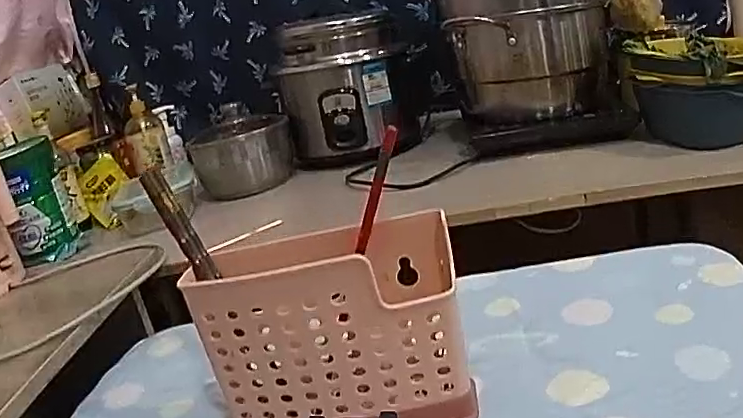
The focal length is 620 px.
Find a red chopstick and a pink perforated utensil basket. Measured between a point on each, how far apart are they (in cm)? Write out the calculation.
Red chopstick: at (364, 237), depth ~ 43.9 cm
Pink perforated utensil basket: at (309, 327), depth ~ 41.3 cm
Offset across the image ~ 7.2 cm
Depth offset = 43.9 - 41.3 = 2.6 cm
Total distance = sqrt(offset across the image**2 + depth offset**2) = sqrt(7.2**2 + 2.6**2) = 7.7 cm
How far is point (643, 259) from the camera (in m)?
0.60
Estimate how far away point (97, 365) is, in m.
0.72
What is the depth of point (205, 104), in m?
1.38
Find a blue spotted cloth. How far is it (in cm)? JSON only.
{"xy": [187, 20], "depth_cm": 126.3}
